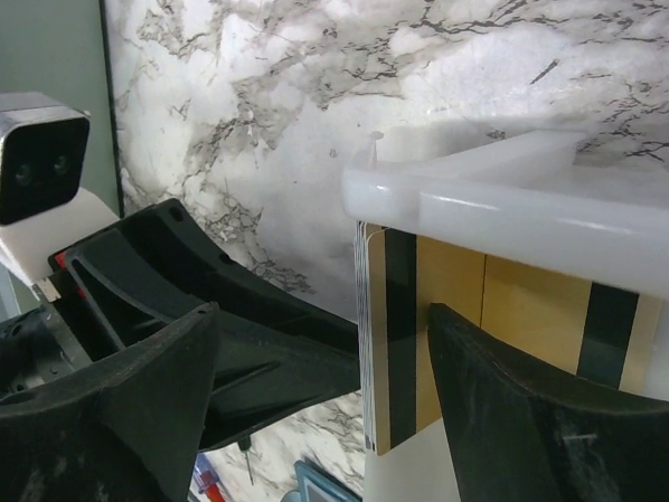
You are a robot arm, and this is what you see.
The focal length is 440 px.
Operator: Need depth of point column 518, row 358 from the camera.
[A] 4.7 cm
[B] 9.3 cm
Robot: B
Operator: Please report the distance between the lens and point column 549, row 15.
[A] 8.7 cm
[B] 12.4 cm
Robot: B
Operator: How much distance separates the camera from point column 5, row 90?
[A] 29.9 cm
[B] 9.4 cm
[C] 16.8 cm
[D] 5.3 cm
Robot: A
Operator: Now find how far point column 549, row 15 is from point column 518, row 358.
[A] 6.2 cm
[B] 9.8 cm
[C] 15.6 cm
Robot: B
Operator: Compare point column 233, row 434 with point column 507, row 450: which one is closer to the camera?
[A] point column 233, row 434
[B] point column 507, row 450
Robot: B
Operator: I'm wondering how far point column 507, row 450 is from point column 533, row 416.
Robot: 1.5 cm
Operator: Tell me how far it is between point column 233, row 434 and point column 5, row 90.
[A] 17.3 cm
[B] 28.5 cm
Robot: B
